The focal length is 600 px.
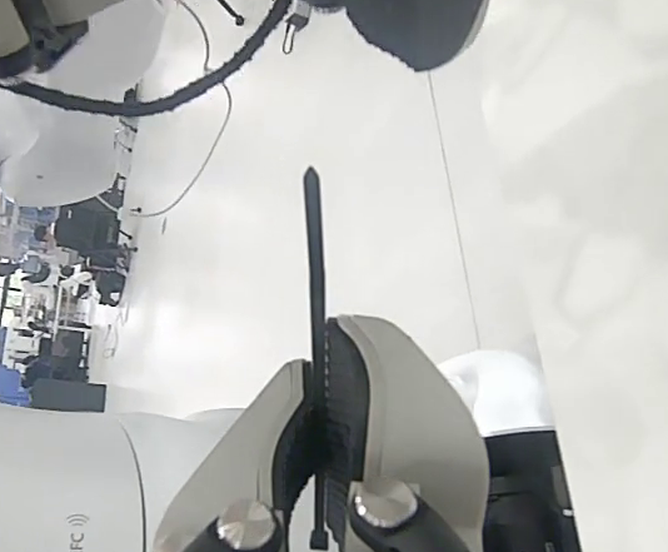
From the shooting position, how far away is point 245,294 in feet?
8.410

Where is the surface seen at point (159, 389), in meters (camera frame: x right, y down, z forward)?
(-1.026, 0.685, 3.543)

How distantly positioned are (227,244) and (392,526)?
288.3 cm

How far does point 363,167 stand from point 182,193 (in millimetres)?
2163

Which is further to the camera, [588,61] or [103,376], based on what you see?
[103,376]

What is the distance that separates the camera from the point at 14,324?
165.46 inches

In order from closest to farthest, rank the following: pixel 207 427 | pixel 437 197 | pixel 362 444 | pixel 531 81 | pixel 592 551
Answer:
pixel 362 444 < pixel 592 551 < pixel 531 81 < pixel 207 427 < pixel 437 197

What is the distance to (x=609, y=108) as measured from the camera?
27.9 centimetres

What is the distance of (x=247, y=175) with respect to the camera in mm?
2823

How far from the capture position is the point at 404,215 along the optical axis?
1.651 m

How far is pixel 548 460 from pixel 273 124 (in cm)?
216.1

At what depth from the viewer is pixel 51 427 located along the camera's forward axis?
1.207 ft

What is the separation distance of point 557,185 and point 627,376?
10.0 cm

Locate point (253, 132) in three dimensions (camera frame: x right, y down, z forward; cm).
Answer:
(-34.9, -66.0, 286.7)

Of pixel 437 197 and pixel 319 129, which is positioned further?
pixel 319 129

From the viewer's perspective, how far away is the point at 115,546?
0.320m

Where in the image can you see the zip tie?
[312,278]

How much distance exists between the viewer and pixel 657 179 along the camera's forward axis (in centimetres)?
24.9
